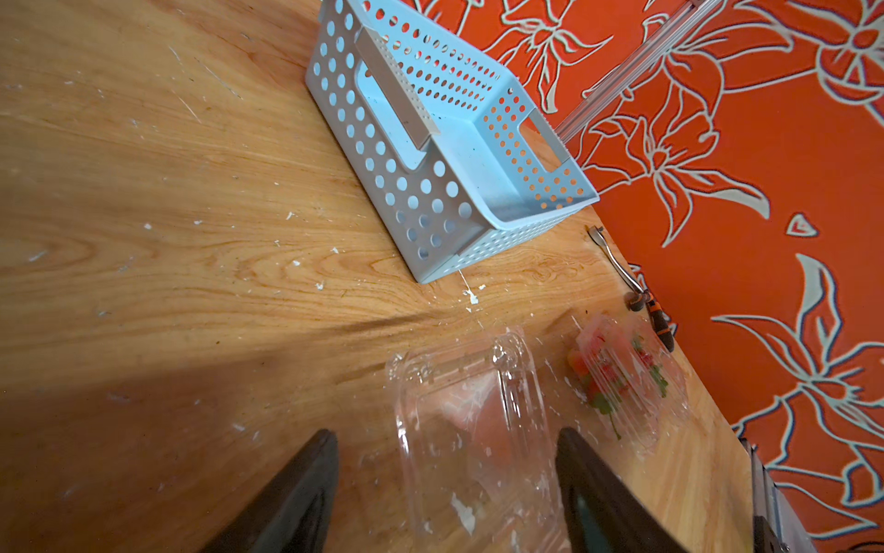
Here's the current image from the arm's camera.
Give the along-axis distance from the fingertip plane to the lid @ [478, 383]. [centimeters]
9.9 centimeters ahead.
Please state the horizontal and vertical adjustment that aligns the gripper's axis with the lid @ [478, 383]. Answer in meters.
The gripper should go 0.023 meters right and 0.080 meters down.
